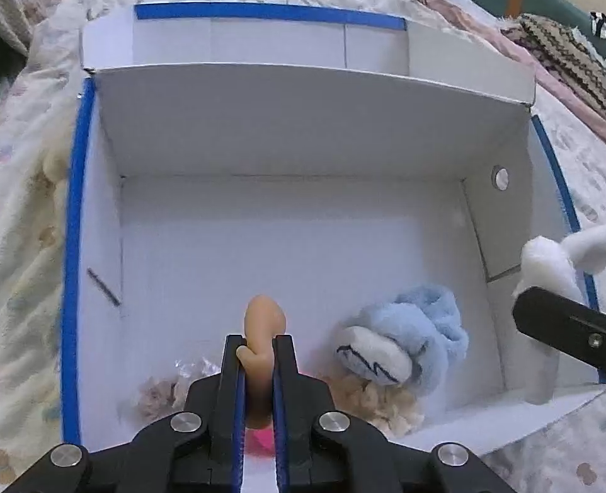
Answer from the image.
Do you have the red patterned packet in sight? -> No.
The bed seen at (x=4, y=219) — depth? -> ~27.1 cm.
How much farther from the camera is the peach toy seen at (x=262, y=319) than the point at (x=240, y=383)? -> ~2.3 cm.
